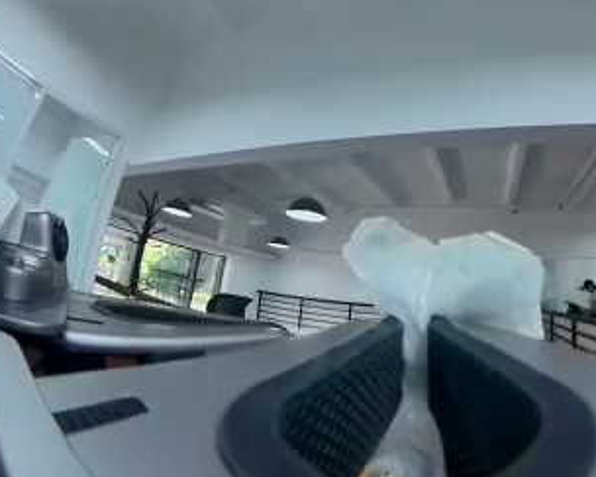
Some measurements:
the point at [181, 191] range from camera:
21.8 ft
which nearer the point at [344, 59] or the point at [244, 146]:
the point at [344, 59]
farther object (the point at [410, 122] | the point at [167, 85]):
the point at [167, 85]
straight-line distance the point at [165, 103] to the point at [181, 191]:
12.0 ft
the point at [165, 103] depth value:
10.4 ft
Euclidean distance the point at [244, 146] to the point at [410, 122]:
4.1 ft
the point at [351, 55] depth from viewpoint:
6.1 ft
